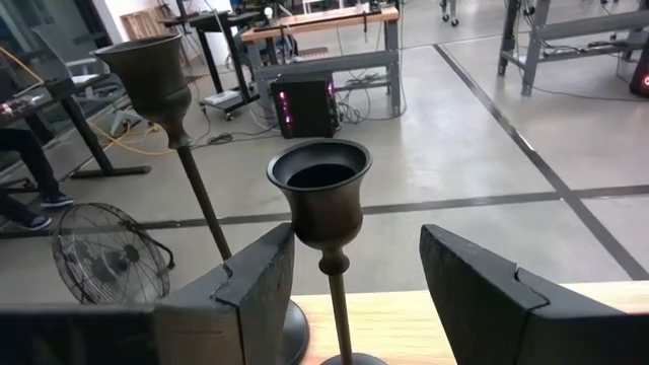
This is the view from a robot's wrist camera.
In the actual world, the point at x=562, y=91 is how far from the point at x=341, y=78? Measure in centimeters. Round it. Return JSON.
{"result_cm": 190}
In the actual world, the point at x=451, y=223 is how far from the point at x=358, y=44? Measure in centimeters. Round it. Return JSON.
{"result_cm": 212}
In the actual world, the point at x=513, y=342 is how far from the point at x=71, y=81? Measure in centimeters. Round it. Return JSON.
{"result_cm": 272}
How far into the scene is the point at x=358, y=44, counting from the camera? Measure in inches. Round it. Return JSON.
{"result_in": 123}
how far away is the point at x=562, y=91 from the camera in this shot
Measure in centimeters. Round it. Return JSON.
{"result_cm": 279}
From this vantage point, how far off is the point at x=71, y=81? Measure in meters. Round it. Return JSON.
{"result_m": 2.09}
